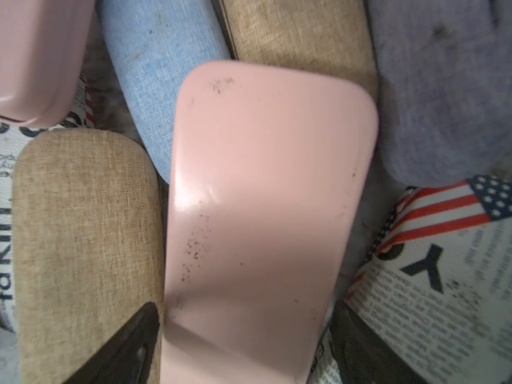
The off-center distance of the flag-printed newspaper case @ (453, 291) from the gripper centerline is 3.3in to the right.
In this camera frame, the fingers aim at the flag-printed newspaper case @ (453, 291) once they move up.
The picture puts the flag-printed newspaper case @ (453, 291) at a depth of 3.4in.
